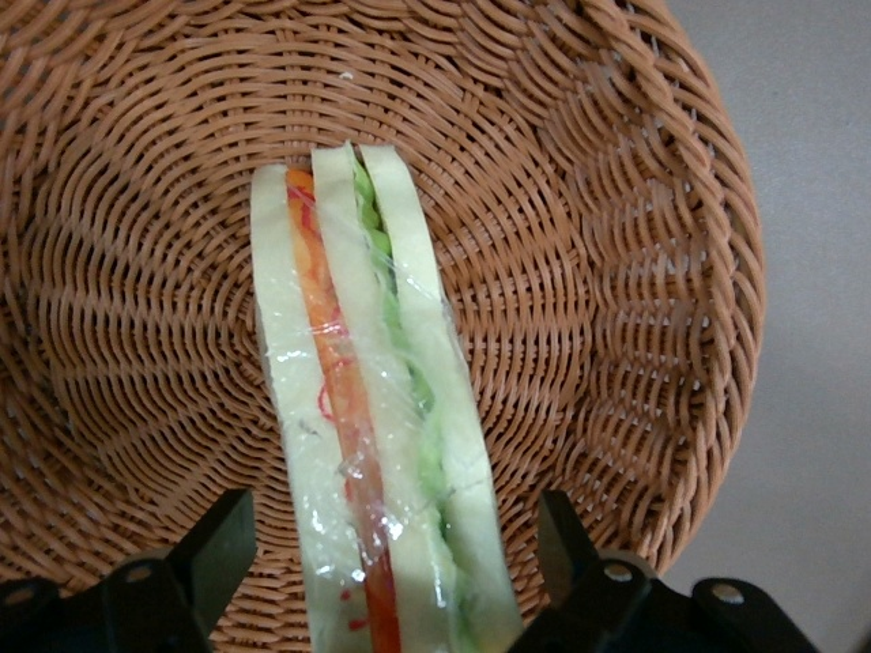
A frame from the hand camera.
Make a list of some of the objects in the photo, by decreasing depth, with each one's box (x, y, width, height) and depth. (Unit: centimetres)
brown wicker basket: [0, 0, 763, 650], 17.9 cm
wrapped sandwich: [252, 146, 269, 507], 13.1 cm

